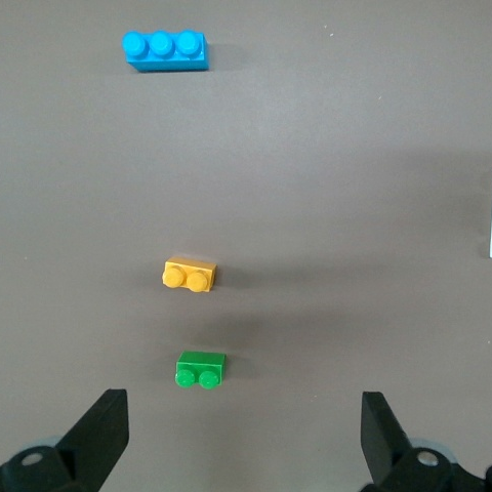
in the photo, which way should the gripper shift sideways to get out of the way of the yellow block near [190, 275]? Right.
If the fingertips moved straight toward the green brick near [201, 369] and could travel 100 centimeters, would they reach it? Yes.
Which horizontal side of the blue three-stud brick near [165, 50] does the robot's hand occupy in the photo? Right.
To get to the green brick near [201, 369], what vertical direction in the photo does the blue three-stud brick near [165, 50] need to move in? Down.
